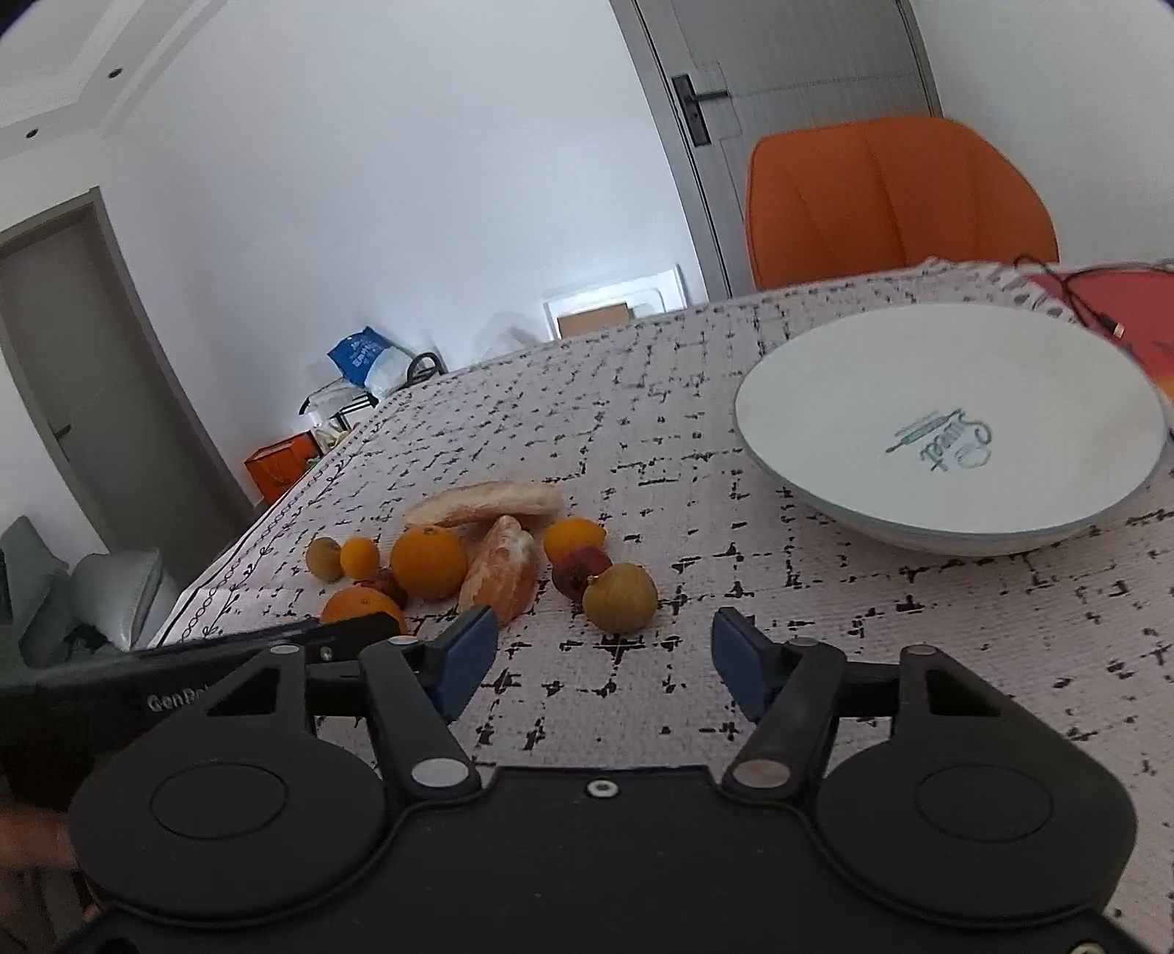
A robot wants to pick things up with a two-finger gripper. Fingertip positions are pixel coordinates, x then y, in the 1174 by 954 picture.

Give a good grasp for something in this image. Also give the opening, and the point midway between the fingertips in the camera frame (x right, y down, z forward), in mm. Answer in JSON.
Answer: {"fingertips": [[586, 672], [663, 557]], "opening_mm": 60, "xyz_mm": [9, 47, 202]}

